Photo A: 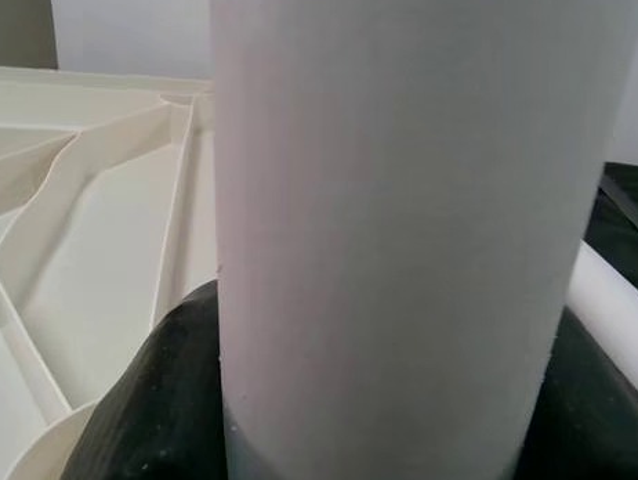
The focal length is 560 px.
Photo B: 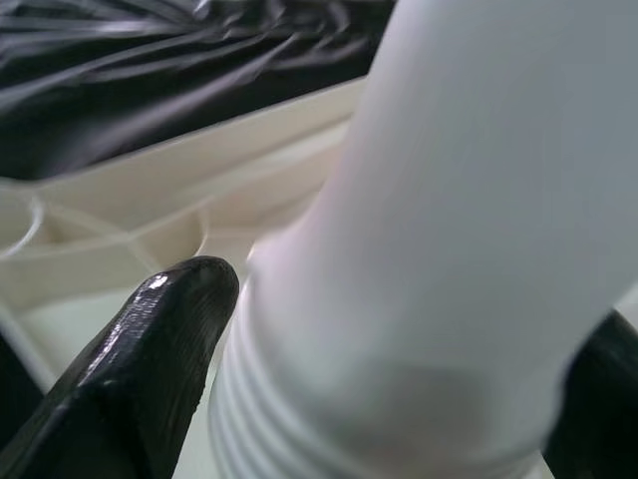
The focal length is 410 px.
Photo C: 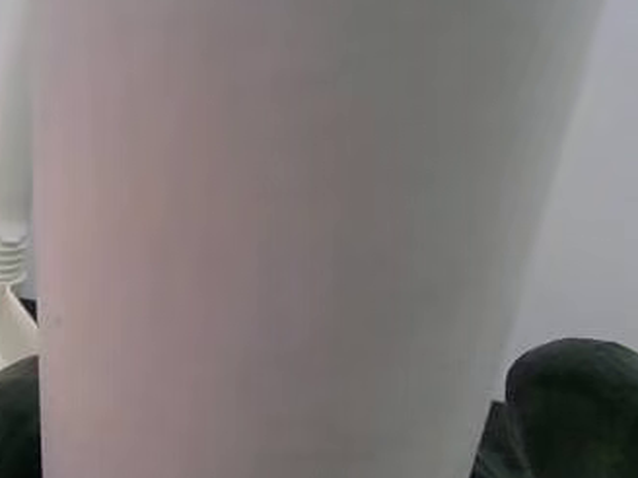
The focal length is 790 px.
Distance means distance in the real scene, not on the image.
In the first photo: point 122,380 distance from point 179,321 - 1.0 centimetres
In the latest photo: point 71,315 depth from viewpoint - 5.8 centimetres
